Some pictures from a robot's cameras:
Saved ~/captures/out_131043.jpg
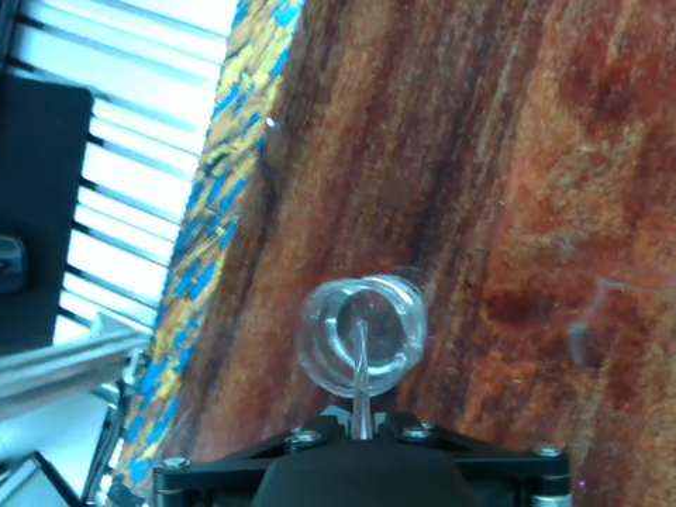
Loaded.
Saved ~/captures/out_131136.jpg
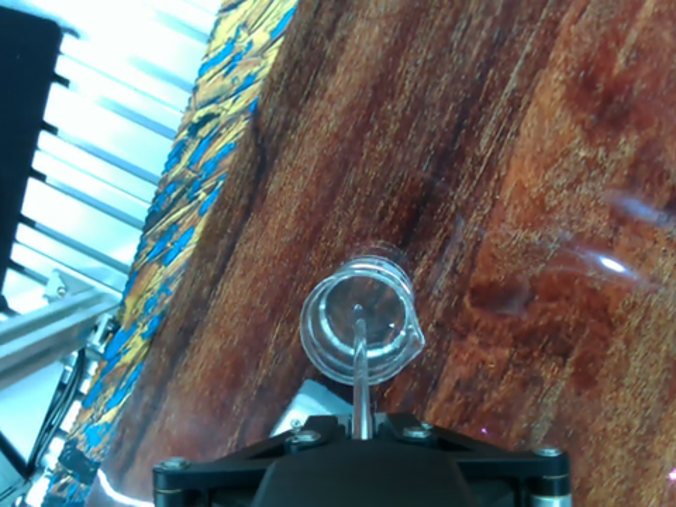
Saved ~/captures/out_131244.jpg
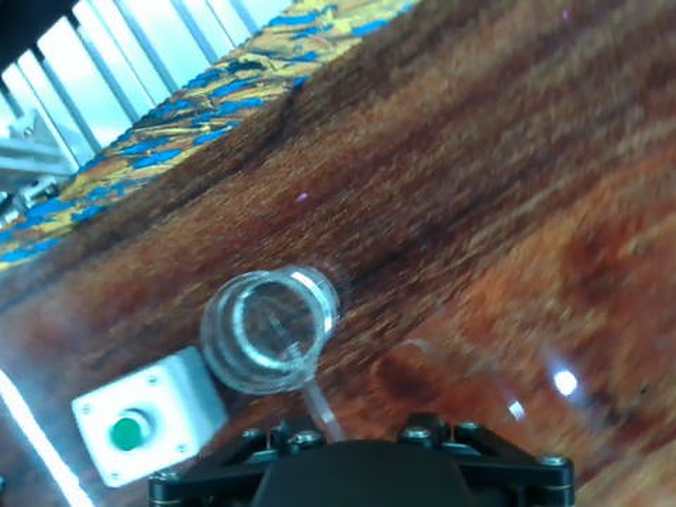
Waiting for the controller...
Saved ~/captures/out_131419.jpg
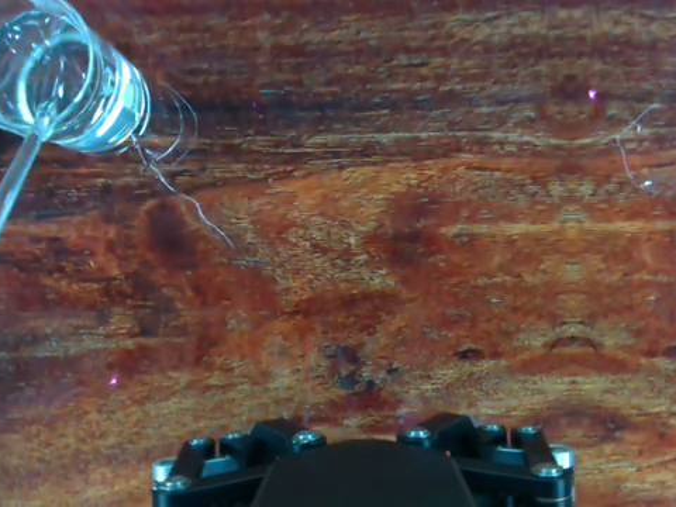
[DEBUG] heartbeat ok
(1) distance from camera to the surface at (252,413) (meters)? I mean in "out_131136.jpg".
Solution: 0.552
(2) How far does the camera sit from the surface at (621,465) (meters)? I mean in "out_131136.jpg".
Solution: 0.522
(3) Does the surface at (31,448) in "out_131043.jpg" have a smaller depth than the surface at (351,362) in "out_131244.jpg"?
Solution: No
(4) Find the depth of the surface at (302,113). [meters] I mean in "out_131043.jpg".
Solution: 0.537
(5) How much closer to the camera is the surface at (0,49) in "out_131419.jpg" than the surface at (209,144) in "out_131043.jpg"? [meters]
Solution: 0.160
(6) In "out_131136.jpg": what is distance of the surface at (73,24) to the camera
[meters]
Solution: 0.529
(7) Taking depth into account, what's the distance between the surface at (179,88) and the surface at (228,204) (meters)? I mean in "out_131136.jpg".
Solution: 0.101
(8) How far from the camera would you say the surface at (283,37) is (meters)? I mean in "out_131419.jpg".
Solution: 0.460
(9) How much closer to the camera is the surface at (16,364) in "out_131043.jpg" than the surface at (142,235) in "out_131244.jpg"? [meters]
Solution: 0.085
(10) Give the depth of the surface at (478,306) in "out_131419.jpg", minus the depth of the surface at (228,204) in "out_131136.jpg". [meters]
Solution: -0.075
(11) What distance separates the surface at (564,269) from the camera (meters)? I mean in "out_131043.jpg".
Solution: 0.482
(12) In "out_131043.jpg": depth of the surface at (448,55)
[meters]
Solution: 0.502
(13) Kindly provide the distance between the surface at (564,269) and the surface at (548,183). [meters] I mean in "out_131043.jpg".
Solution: 0.067
